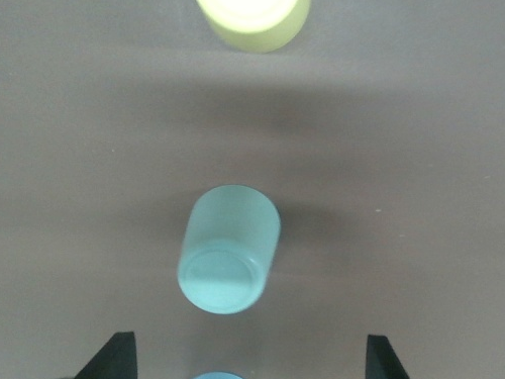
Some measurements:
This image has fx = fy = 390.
Cam-frame fingertip up/down to face the light blue cup at (x=234, y=222)	Up.
the light blue cup at (x=234, y=222) observed depth	0.27 metres.
hand lateral shift for the light blue cup at (x=234, y=222)	Left by 0.02 metres.
